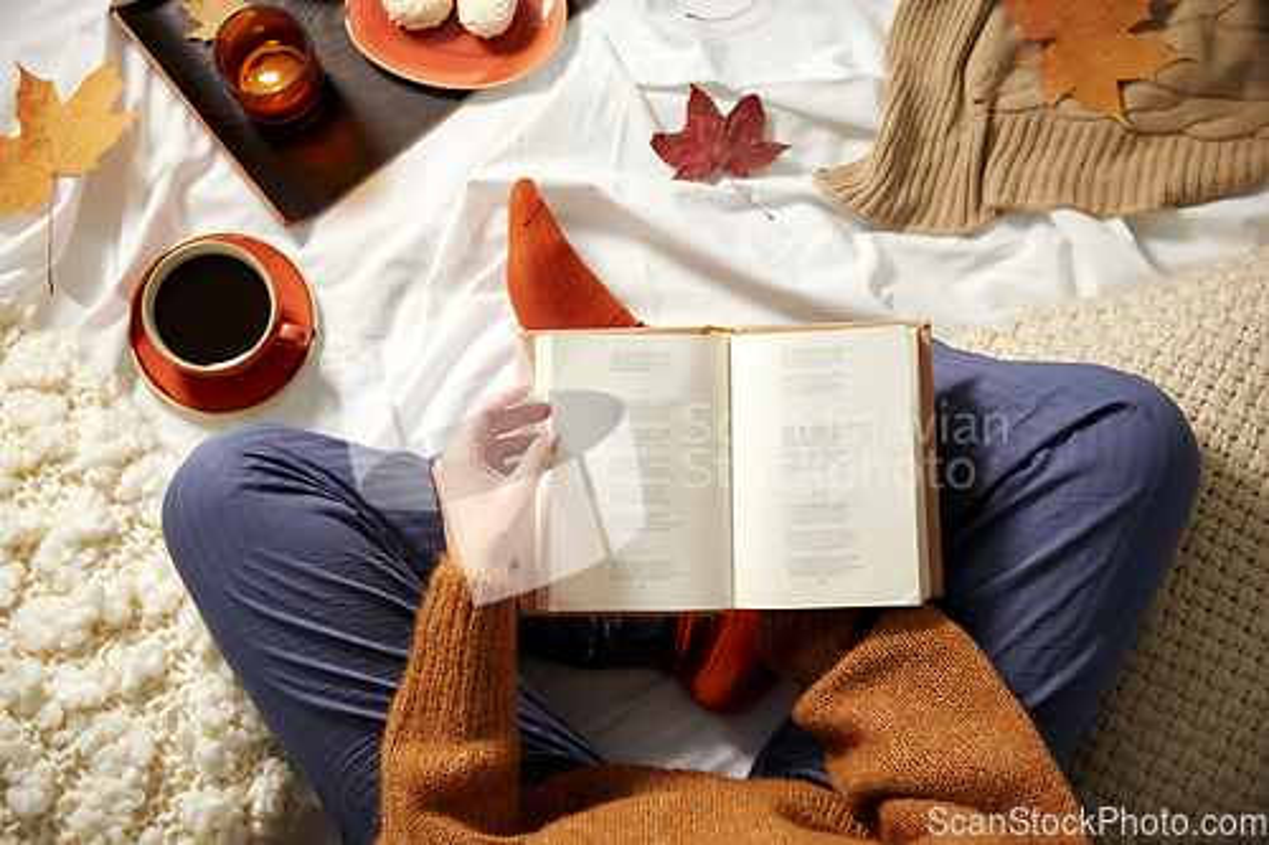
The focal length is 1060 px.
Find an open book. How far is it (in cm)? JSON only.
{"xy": [737, 470], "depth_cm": 69.2}
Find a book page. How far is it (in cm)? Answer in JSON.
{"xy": [828, 468], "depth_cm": 67.9}
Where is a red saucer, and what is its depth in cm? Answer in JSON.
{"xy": [252, 376], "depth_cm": 86.5}
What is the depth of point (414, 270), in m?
0.931
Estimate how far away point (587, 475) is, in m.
0.682
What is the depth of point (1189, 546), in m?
0.717
